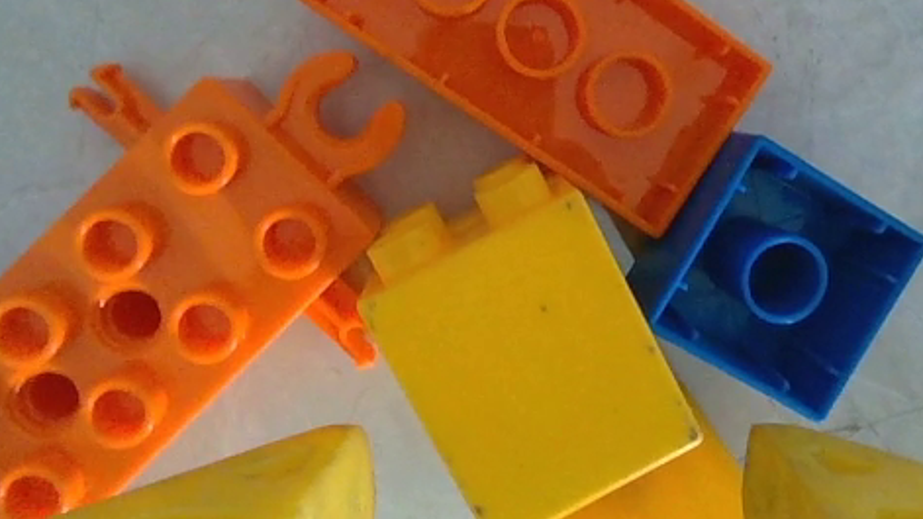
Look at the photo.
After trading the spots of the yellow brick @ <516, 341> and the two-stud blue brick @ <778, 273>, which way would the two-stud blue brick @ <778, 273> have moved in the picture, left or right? left
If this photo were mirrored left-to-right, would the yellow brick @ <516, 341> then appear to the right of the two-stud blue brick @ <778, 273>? yes
